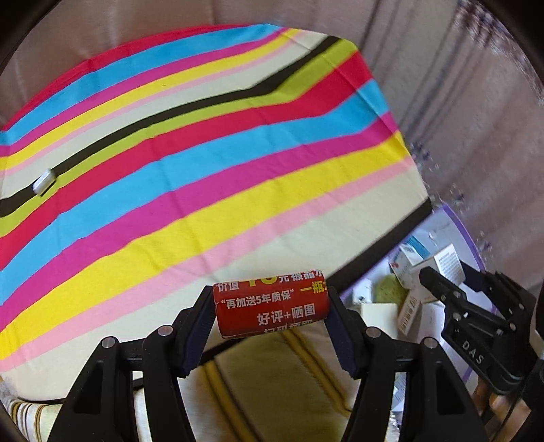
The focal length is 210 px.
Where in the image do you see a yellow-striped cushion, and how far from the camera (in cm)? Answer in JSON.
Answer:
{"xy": [272, 374], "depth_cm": 11.5}

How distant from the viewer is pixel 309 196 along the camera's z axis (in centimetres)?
23.6

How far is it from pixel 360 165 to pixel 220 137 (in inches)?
8.17

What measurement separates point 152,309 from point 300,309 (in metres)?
0.141

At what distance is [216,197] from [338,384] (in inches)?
8.22

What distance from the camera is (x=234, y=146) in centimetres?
26.4

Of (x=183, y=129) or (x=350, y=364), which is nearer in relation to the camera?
(x=350, y=364)

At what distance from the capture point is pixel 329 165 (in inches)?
10.56

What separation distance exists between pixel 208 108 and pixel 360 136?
0.904ft

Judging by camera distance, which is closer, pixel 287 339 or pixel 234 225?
pixel 287 339

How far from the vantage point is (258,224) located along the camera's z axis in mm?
211

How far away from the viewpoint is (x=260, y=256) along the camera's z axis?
19.5cm

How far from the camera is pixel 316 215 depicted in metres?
0.225

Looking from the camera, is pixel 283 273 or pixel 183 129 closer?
pixel 283 273

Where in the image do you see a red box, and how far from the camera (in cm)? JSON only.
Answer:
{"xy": [272, 308], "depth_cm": 9.0}

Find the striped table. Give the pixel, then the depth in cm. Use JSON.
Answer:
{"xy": [204, 153], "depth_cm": 25.2}

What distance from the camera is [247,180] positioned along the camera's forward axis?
236 mm

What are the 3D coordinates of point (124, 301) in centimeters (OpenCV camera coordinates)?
(-13.6, 6.4, 15.6)

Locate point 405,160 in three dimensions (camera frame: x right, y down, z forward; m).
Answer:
(0.248, -0.133, 0.305)

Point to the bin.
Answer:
(466, 238)

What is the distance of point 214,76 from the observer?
35.1 cm
